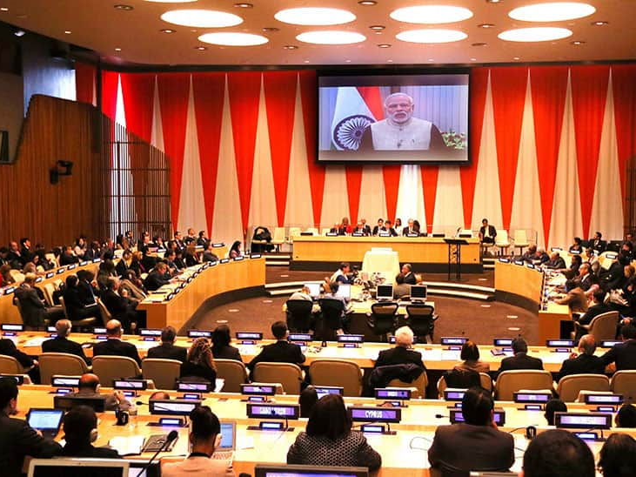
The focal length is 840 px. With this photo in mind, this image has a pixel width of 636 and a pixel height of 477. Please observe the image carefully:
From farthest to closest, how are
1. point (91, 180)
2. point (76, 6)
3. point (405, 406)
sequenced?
1. point (91, 180)
2. point (76, 6)
3. point (405, 406)

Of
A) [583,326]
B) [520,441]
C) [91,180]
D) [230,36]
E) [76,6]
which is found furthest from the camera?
[91,180]

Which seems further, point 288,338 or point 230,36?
point 230,36

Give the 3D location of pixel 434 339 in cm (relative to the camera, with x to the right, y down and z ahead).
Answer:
(187, 162, 1351)

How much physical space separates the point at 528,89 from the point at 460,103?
2.06 metres

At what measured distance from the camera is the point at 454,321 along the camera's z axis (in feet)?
48.4

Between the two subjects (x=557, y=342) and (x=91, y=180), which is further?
(x=91, y=180)

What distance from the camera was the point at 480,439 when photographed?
171 inches

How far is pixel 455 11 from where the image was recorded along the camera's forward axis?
1474 centimetres

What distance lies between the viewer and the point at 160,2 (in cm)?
1389

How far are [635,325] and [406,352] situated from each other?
193 inches

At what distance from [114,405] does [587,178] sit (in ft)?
64.0

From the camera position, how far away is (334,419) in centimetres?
417

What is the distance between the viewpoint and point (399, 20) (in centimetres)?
1556

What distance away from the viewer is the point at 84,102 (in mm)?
21958

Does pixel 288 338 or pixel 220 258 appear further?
pixel 220 258

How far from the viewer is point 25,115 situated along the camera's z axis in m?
19.2

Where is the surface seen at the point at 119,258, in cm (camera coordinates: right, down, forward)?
(-400, 40, 1729)

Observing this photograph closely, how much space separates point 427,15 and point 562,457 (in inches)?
534

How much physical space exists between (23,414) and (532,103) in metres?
19.5

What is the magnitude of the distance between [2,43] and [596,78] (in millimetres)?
15061

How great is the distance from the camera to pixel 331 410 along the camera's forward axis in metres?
4.17

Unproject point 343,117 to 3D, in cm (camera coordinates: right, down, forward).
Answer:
(71, -336, 2354)
